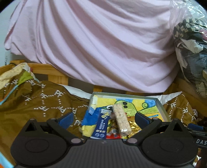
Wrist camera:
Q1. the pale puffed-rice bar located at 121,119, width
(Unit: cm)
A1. 3.8 centimeters

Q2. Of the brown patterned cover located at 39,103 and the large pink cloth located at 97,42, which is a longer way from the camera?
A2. The large pink cloth

